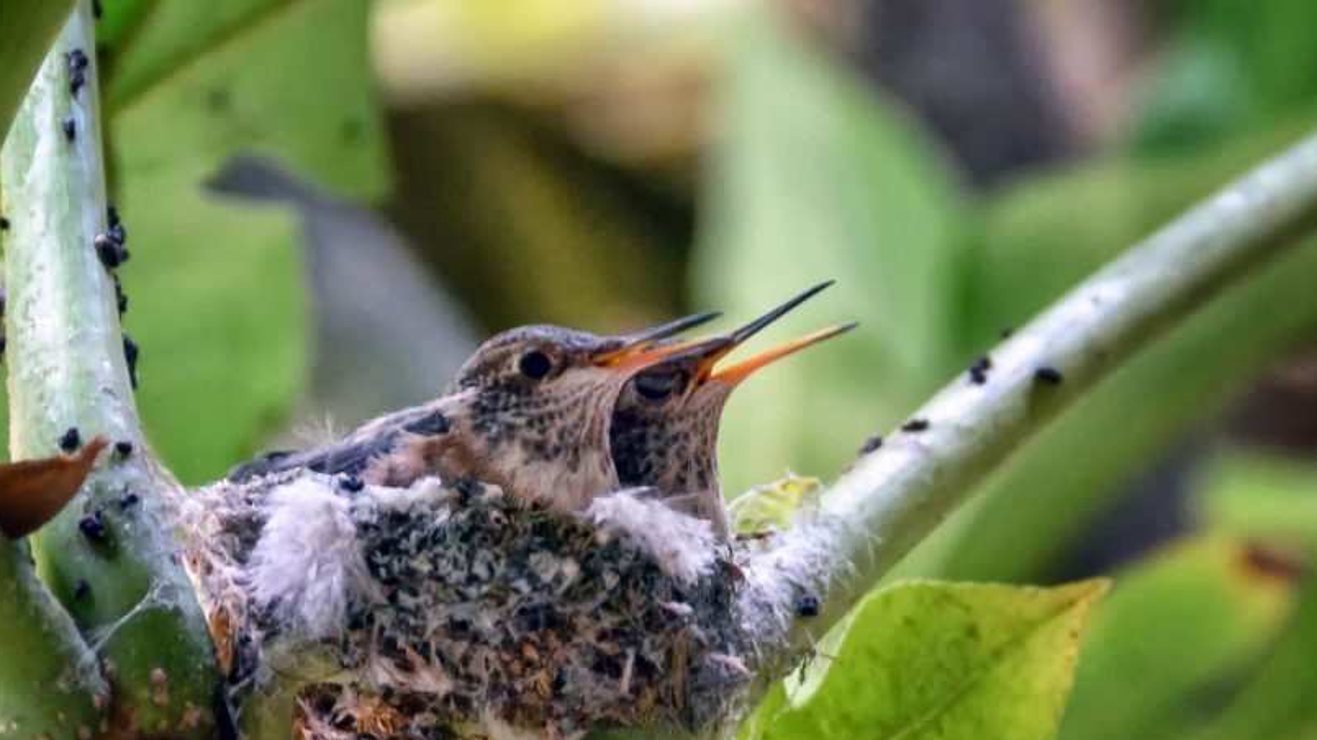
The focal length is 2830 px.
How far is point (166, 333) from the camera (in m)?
0.24
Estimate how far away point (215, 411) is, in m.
0.24
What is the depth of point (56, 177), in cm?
18.1
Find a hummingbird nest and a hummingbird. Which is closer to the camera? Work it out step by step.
Hummingbird nest: pixel (469, 611), depth ≈ 20.5 cm
Hummingbird: pixel (502, 419), depth ≈ 23.5 cm
Compare the depths: 20.5 < 23.5
Answer: hummingbird nest
